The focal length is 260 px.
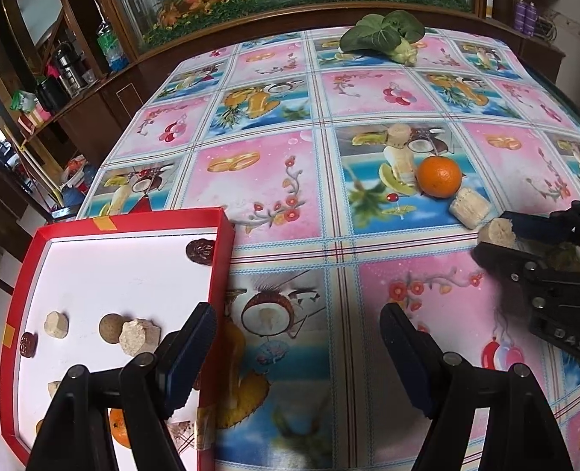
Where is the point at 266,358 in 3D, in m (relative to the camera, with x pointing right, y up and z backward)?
(-0.015, -0.073, -0.144)

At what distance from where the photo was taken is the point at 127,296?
0.572 feet

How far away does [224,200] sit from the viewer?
221 millimetres

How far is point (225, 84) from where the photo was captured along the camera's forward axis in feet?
1.20

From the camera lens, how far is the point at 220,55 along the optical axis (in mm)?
442

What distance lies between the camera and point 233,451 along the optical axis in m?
0.11

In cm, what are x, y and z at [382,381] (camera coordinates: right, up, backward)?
(5.1, -8.2, -12.4)

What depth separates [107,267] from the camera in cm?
19.3

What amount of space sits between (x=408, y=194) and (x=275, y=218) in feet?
0.35

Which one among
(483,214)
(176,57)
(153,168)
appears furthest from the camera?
(176,57)

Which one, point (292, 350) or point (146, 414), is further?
point (292, 350)

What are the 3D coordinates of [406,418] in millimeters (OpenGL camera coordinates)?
(63, -101, -108)

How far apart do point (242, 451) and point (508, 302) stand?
7.57 inches

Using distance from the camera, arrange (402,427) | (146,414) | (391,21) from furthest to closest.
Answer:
1. (391,21)
2. (402,427)
3. (146,414)

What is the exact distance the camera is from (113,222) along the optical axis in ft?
0.63

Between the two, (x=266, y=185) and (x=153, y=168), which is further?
(x=153, y=168)

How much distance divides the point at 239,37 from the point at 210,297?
1254mm

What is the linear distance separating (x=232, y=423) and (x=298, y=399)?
0.142ft

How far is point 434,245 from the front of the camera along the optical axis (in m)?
0.16

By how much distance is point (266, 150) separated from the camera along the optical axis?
24.5cm

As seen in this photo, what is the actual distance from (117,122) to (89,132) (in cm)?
22.5

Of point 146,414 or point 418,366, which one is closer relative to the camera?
point 146,414

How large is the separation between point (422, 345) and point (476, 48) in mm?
595
